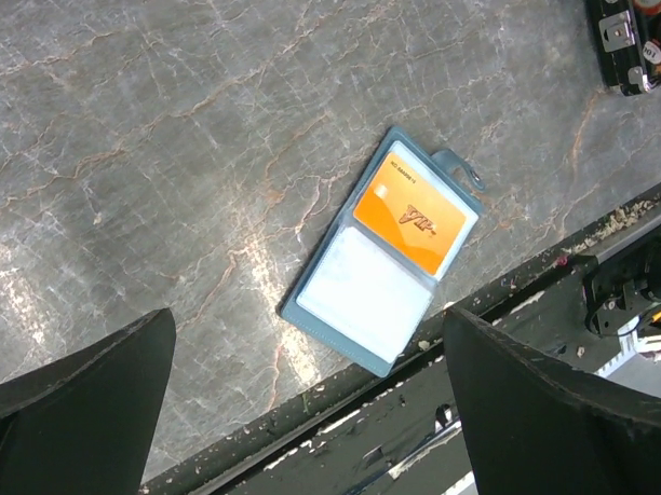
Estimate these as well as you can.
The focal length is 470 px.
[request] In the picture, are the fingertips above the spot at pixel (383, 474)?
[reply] Yes
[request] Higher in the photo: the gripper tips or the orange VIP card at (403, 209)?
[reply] The orange VIP card at (403, 209)
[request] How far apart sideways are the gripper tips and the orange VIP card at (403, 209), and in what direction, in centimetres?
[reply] Right: 6.7 cm
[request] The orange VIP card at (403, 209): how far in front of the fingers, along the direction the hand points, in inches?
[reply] 6.4 in
